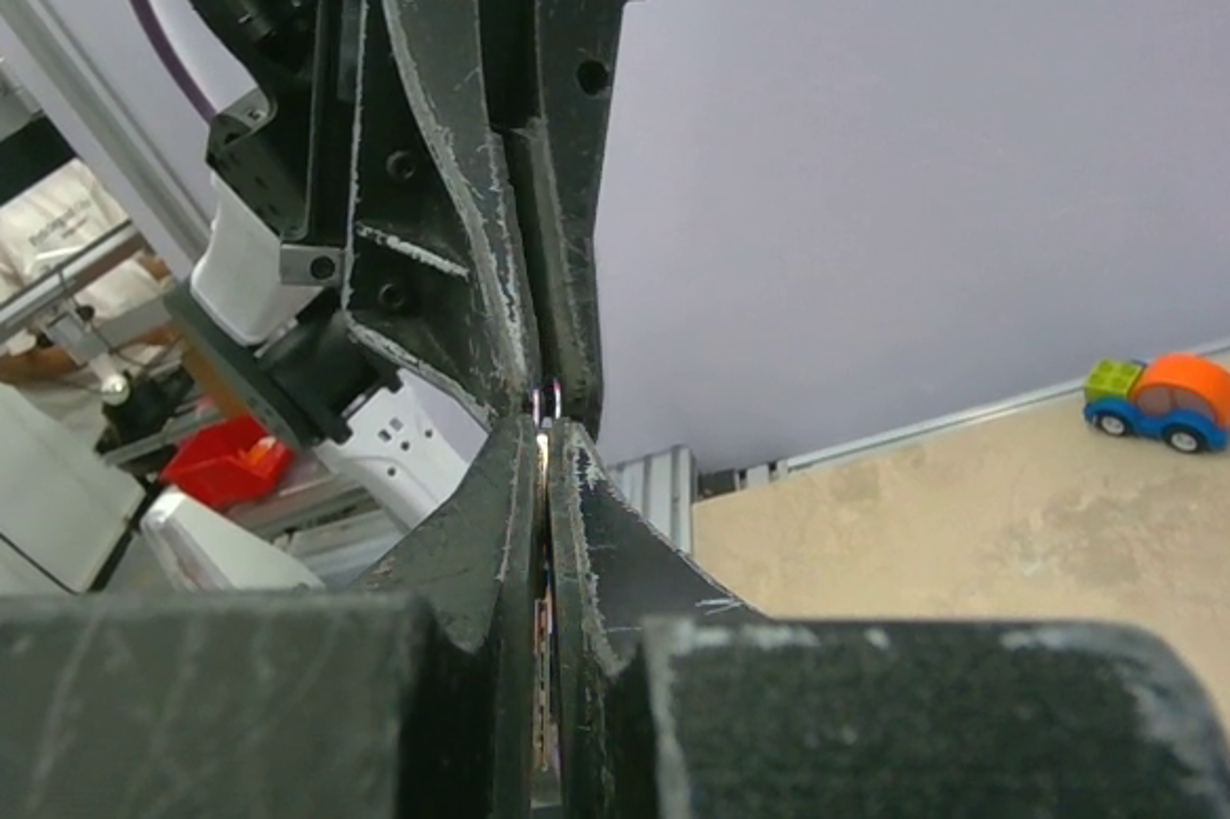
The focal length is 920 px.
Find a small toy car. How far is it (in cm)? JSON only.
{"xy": [1169, 398], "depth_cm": 65.4}
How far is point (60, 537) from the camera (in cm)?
288.2
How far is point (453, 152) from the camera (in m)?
0.191
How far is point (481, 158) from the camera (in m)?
0.189
